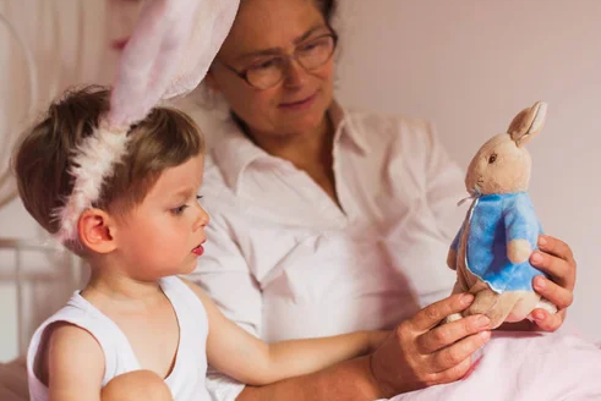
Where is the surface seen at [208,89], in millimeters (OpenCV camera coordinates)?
(-190, -229, 1624)

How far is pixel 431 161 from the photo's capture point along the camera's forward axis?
1.57m

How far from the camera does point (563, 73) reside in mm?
1873

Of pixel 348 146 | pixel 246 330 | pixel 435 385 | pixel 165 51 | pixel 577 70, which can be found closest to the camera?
pixel 165 51

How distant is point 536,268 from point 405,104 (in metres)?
1.06

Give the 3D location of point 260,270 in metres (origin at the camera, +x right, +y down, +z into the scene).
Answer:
(-0.07, 0.12, 1.36)

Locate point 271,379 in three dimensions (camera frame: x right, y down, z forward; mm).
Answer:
(-47, 284, 1249)

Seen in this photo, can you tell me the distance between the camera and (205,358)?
1180mm

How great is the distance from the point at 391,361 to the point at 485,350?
0.44 feet

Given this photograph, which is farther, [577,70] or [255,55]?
[577,70]

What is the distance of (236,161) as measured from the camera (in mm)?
1461

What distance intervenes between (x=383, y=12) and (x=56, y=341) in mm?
1382

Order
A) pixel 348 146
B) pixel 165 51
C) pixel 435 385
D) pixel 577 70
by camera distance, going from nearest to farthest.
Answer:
pixel 165 51
pixel 435 385
pixel 348 146
pixel 577 70

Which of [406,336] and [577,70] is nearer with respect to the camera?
[406,336]

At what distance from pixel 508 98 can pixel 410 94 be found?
0.25 m

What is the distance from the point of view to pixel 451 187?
155 cm

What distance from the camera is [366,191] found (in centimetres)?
150

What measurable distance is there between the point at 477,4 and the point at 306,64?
2.39 ft

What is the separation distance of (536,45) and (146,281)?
122 cm

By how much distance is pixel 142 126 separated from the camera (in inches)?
39.8

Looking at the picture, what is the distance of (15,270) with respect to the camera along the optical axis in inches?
69.5

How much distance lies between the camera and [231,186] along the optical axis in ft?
4.75

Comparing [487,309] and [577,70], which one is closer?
[487,309]
